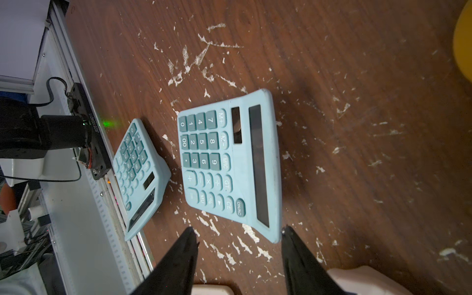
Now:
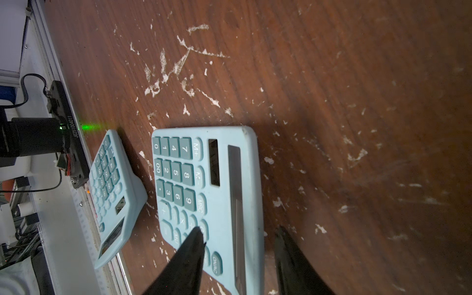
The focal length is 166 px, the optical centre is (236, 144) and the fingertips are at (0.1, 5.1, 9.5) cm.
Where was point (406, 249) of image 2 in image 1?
[381, 171]
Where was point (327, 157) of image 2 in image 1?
[322, 113]
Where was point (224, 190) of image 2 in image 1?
[246, 144]
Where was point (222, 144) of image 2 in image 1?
[243, 109]
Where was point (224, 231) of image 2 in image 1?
[247, 179]
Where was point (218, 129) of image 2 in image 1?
[239, 98]
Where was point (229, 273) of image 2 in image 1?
[251, 211]
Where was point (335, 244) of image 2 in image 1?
[331, 179]
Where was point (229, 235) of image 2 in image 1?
[251, 179]
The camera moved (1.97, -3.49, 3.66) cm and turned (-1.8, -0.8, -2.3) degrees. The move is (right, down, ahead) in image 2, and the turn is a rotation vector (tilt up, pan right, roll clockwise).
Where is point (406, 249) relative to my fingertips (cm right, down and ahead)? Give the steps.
Match in image 1: (381, 171)
Lens distortion: small
Corrected for the turn = (381, 171) rotated by (1.8, 0.8, 2.3) degrees = (383, 172)
Parallax in y = 172 - 249 = -77 px
Pixels from centre = 172 - 144 = 28 px
Depth = (focal length * move down - pixels from centre * move ahead) / parallax = (166 * (-3.49) - 28 * 3.66) / (-77) = (-579.34 - 102.48) / (-77) = -681.82 / (-77) = 8.9 cm
Right of the camera ≈ 9.2 cm
Down from the camera ≈ 5.3 cm
From the fingertips = (right, down, depth) - fingertips = (9.2, 5.3, 8.9) - (0.1, 5.1, 9.5) = (9.1, 0.2, -0.6) cm
Between the fingers? no
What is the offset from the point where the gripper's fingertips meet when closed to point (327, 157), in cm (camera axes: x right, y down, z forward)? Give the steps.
Match in image 1: (322, 113)
Lens distortion: small
Corrected for the turn = (322, 113) rotated by (1.8, 0.8, 2.3) degrees = (327, 111)
Parallax in y = 111 - 157 = -46 px
Pixels from centre = 111 - 144 = -33 px
Depth = (focal length * move down - pixels from centre * move ahead) / parallax = (166 * (-3.49) - (-33) * 3.66) / (-46) = (-579.34 - (-120.78)) / (-46) = -458.56 / (-46) = 10.0 cm
Right of the camera = (x - centre x) * depth / focal length = (327 - 236) * 10.0 / 166 = 5.5 cm
Down from the camera = (y - centre y) * depth / focal length = (157 - 144) * 10.0 / 166 = 0.8 cm
From the fingertips = (right, down, depth) - fingertips = (5.5, 0.8, 10.0) - (0.1, 5.1, 9.5) = (5.4, -4.3, 0.5) cm
Between the fingers? no
